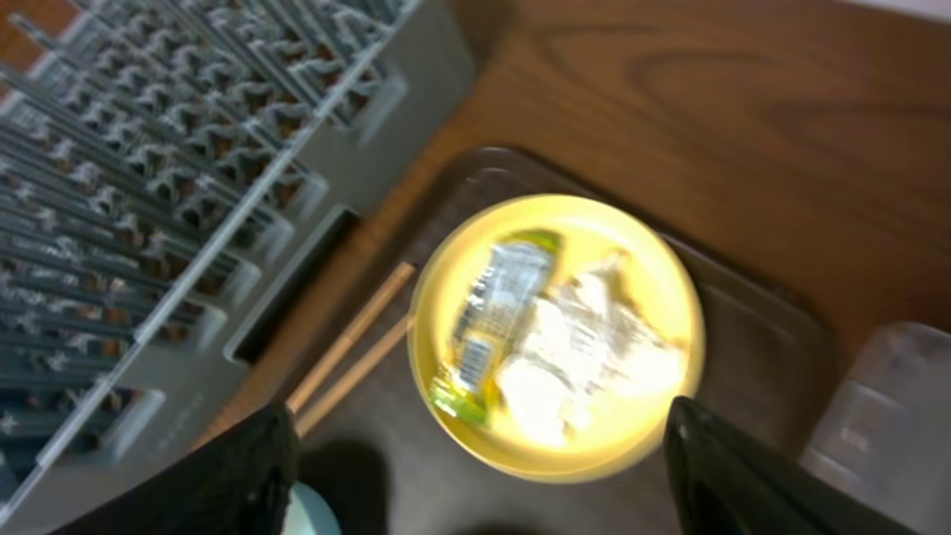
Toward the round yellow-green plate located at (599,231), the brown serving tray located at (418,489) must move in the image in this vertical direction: up.
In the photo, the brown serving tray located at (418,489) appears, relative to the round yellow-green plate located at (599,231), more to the left.
